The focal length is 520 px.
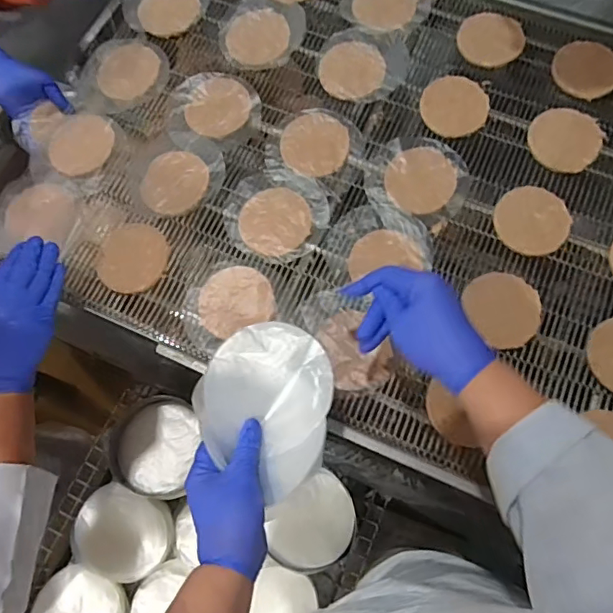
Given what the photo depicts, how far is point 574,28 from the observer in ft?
2.315

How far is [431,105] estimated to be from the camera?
65.7cm

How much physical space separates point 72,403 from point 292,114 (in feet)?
4.157

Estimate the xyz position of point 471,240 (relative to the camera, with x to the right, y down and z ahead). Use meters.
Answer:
(0.193, -0.078, 0.607)

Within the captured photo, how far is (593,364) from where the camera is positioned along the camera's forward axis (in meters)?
0.548

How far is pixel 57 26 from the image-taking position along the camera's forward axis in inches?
37.25

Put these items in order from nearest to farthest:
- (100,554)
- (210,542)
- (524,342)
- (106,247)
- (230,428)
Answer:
1. (210,542)
2. (230,428)
3. (524,342)
4. (106,247)
5. (100,554)

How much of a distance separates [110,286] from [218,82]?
0.999ft

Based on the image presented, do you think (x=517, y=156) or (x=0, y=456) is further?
(x=517, y=156)

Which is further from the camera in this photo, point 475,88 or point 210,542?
point 475,88

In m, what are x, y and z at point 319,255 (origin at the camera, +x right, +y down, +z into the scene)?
(0.015, -0.060, 0.606)

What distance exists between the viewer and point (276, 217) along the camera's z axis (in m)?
0.617

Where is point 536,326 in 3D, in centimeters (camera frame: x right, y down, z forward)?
(25.0, 2.2, 56.2)

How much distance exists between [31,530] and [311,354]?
1.135ft

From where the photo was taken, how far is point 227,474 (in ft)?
1.506

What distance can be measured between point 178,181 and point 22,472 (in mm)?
367

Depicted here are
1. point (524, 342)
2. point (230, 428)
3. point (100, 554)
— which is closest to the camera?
point (230, 428)

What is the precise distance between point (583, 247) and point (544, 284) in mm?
72

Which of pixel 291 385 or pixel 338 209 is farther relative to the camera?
pixel 338 209

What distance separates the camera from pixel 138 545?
0.766 metres

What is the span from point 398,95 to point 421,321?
1.200 ft

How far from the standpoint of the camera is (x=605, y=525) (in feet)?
1.112

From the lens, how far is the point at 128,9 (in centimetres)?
72.8
